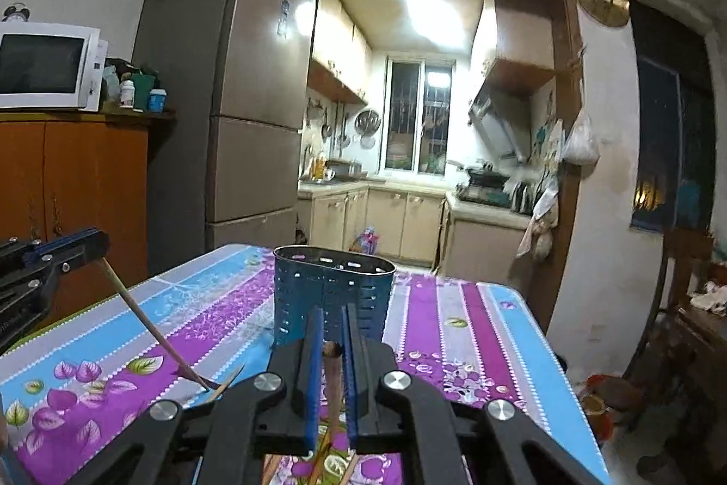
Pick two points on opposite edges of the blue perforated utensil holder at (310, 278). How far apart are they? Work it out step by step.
Actual size: about 14.4 cm
Opposite edges: (274, 295), (389, 295)
Size in the image = 389 - 274 = 115 px
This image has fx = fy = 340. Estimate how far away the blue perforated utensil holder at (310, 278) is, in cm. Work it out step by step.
Depth = focal length * actual size / size in the image = 340 * 14.4 / 115 = 42.6 cm
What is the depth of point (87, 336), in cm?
38.5
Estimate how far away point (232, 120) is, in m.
1.026
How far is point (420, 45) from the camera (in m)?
3.048
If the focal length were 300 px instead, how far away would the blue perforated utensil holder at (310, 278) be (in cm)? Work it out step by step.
Depth = focal length * actual size / size in the image = 300 * 14.4 / 115 = 37.6 cm
